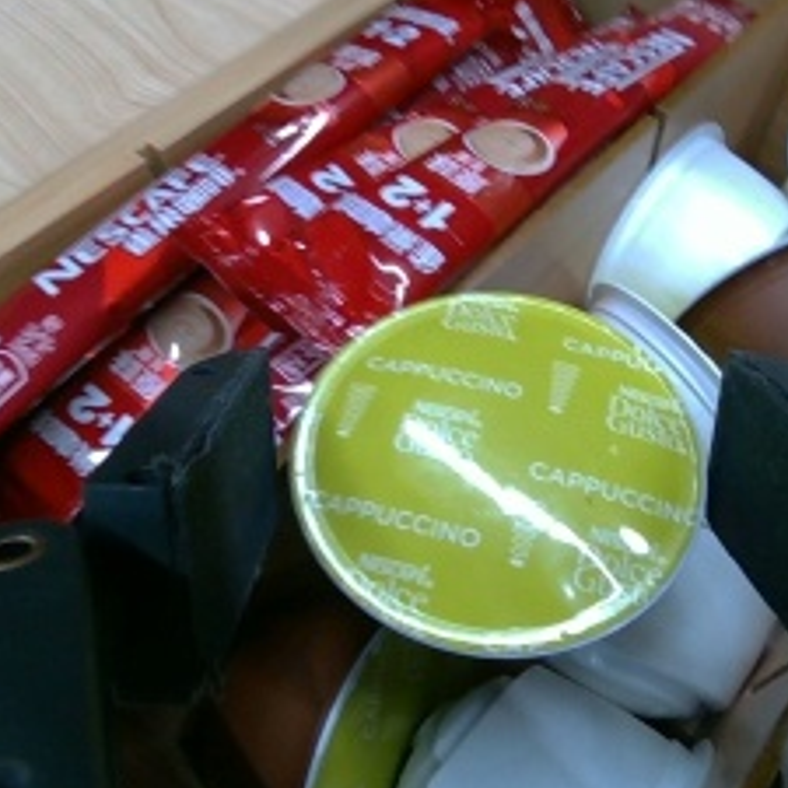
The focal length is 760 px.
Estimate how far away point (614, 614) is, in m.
0.07
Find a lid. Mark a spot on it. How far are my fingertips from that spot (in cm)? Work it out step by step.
Where the fingertips would meet: pixel (489, 422), depth ≈ 11.2 cm
Lid: pixel (499, 471), depth ≈ 8.4 cm
Forward = object depth - fingertip depth = 8.4 - 11.2 = -2.8 cm
Right of the fingertips ≈ -0.1 cm
Down from the fingertips ≈ 0.4 cm
Straight-line distance = √(forward² + right² + down²) = √((-2.8)² + (-0.1)² + 0.4²) = 2.8 cm
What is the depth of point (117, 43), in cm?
29.0
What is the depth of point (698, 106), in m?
0.15
